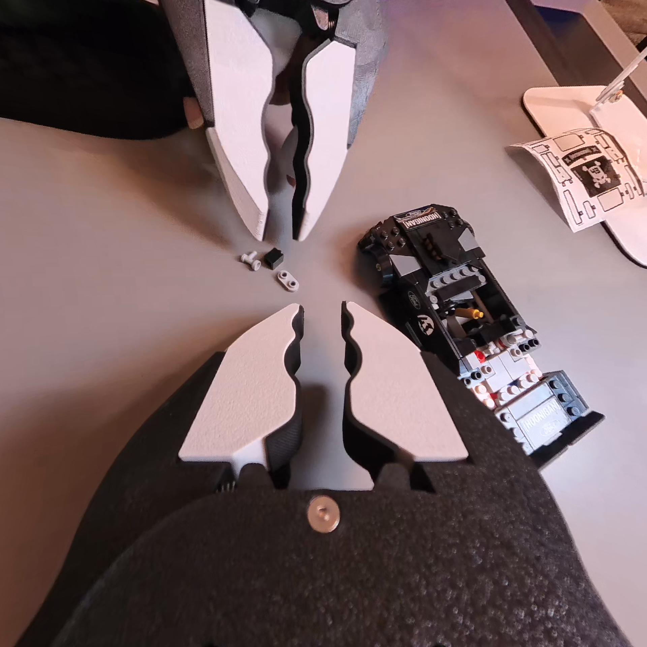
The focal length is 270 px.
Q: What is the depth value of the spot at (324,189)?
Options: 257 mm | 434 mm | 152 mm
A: 152 mm
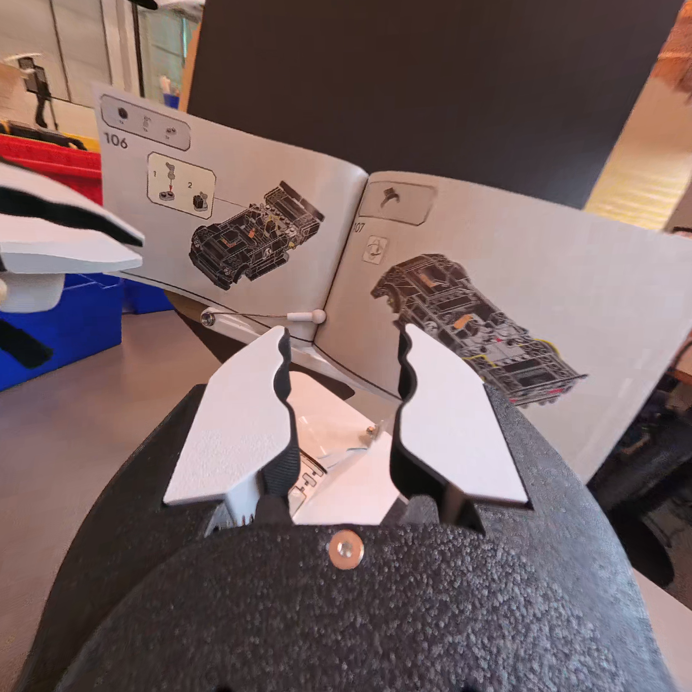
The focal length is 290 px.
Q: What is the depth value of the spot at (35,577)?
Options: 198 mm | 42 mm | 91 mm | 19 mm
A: 198 mm
